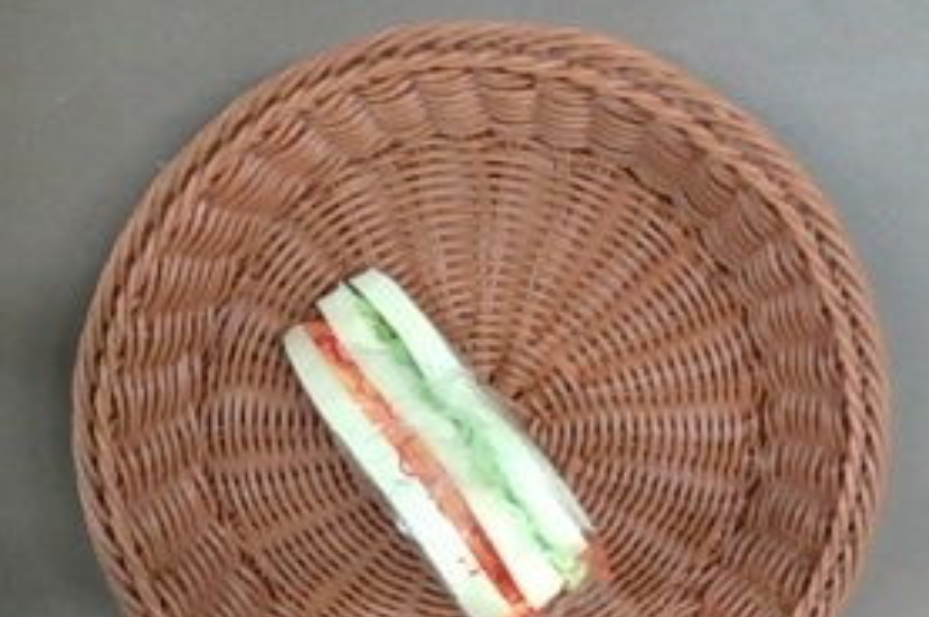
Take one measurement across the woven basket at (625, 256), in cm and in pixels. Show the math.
Physical span ≈ 29.0 cm
Opposite edges: (75, 419), (887, 419)
Span in the image = 887 − 75 = 812 px
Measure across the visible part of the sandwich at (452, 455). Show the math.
Physical span ≈ 5.1 cm
Opposite edges: (387, 503), (509, 414)
Span in the image = √((509 − 387)² + (503 − 414)²) = 151 px
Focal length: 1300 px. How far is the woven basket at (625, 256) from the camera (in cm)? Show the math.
Depth = focal length × physical span ÷ span in the image = 1300 × 29.0 ÷ 812 = 46.4 cm
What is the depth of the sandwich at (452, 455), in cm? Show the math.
Depth = focal length × physical span ÷ span in the image = 1300 × 5.1 ÷ 151 = 43.9 cm
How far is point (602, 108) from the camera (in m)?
0.449
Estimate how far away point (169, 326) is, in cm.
47.8
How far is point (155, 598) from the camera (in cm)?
48.5
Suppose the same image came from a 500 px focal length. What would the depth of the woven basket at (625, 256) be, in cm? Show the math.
Depth = focal length × physical span ÷ span in the image = 500 × 29.0 ÷ 812 = 17.9 cm
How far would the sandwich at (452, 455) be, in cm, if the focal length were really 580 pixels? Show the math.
Depth = focal length × physical span ÷ span in the image = 580 × 5.1 ÷ 151 = 19.6 cm
